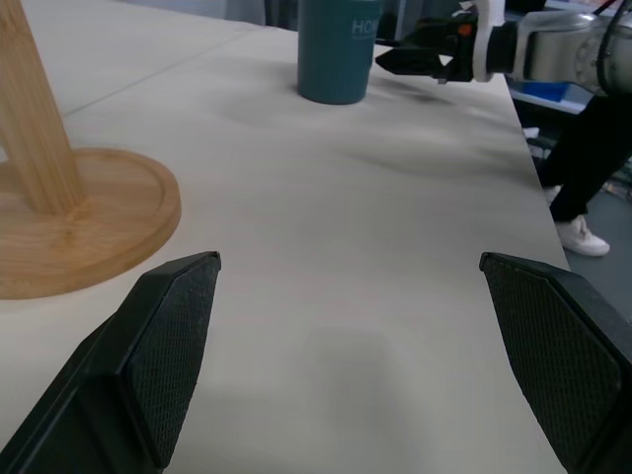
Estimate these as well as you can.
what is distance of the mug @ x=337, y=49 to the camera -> 36.1 centimeters
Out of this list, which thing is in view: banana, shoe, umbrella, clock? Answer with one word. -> Shoe
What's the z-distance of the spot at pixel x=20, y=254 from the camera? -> 18.5 centimeters
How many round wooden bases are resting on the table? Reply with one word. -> One
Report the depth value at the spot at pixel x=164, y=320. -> 6.8 centimeters
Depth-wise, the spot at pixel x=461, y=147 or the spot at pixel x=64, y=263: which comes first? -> the spot at pixel x=64, y=263
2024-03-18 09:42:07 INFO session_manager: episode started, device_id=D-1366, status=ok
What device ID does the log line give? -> The device ID is D-1366
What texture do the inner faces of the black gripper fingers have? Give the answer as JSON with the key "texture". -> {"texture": "fine ridged grid"}
